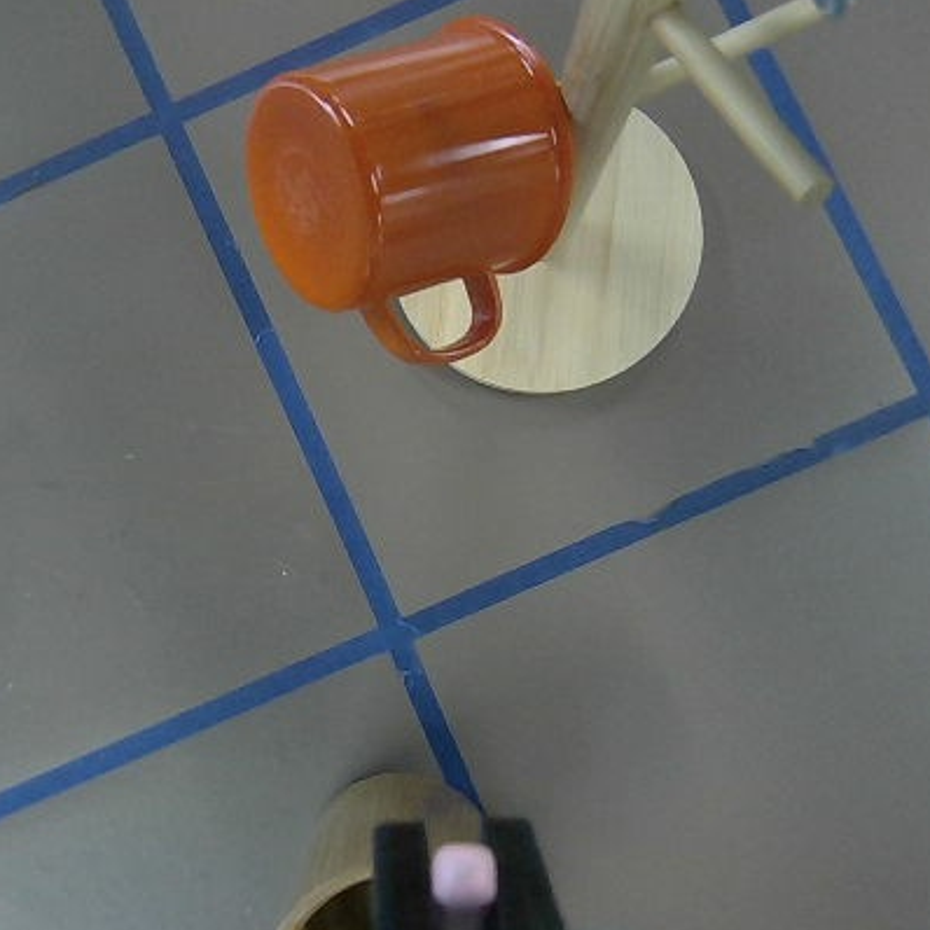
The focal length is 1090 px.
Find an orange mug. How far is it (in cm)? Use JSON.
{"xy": [410, 167], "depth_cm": 28.5}
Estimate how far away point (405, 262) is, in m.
0.298
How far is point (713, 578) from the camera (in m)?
0.443
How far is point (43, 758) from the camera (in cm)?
45.2
